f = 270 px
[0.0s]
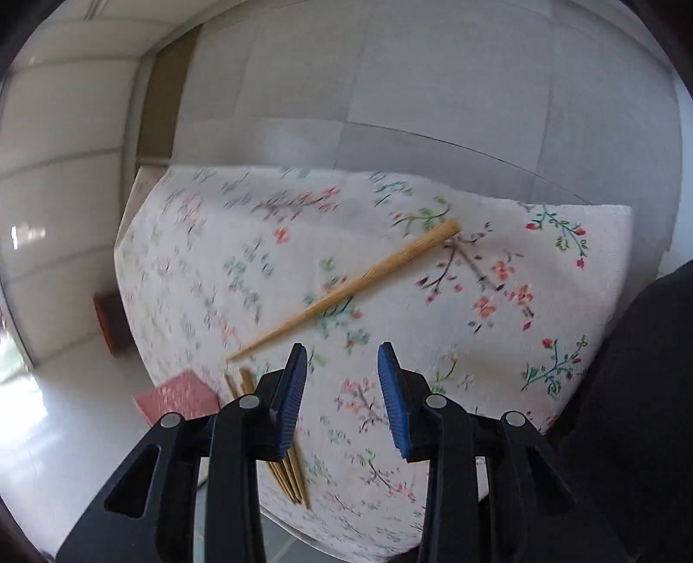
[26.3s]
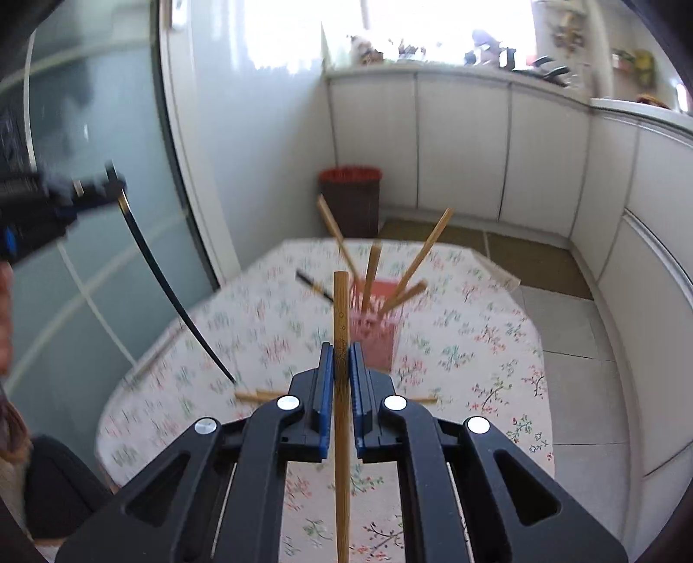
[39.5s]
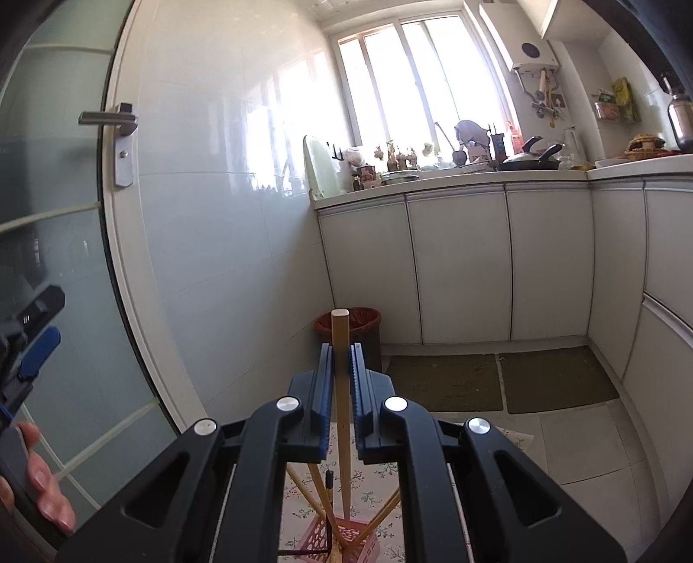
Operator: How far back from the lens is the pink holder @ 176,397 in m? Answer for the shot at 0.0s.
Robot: 0.283 m
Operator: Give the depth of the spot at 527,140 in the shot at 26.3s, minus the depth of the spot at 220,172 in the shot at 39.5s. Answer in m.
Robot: 0.110 m
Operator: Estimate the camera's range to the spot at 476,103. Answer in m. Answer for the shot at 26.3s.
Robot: 0.792 m
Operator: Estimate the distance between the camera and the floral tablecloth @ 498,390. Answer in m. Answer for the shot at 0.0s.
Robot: 0.133 m
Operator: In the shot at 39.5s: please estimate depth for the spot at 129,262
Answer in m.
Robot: 0.348 m
